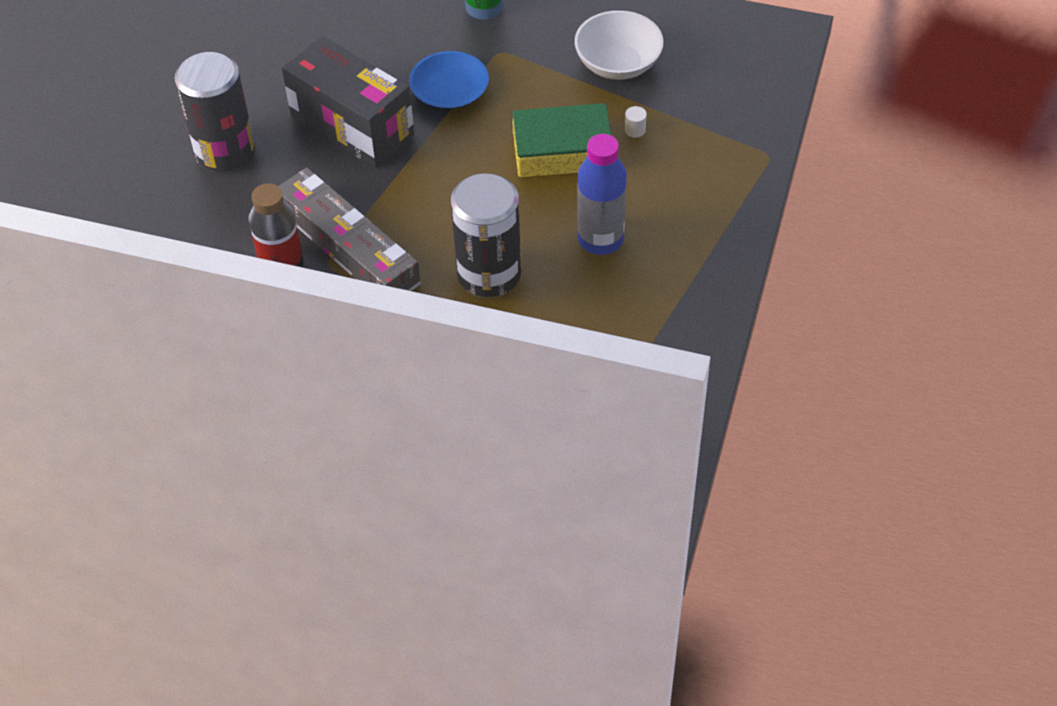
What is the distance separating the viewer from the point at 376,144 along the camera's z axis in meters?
1.797

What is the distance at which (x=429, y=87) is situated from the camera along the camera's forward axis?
6.190 feet

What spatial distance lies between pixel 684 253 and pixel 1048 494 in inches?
40.33

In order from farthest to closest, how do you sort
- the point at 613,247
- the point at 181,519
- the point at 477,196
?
the point at 613,247 > the point at 477,196 > the point at 181,519

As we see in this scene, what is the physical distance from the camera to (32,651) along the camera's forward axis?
1.816 m

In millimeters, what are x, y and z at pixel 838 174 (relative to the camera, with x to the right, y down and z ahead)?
(531, -305, 2885)

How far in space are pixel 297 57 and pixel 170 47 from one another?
20.5 cm

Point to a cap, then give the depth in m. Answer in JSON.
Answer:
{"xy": [635, 121], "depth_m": 1.821}

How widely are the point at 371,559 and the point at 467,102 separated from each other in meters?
0.633

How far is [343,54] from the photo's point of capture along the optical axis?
5.967 ft

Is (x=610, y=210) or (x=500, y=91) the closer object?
(x=610, y=210)

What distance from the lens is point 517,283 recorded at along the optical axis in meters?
1.717

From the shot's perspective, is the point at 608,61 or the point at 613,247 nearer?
the point at 613,247

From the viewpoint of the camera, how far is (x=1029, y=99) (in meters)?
2.982

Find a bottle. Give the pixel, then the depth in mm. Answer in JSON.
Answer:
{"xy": [274, 226], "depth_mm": 1669}

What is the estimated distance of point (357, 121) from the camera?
1778 mm

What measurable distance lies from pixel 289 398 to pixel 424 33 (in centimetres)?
81.2

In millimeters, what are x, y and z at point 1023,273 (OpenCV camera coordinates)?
(809, -130, 2751)

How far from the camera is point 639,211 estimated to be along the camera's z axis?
1.778 meters
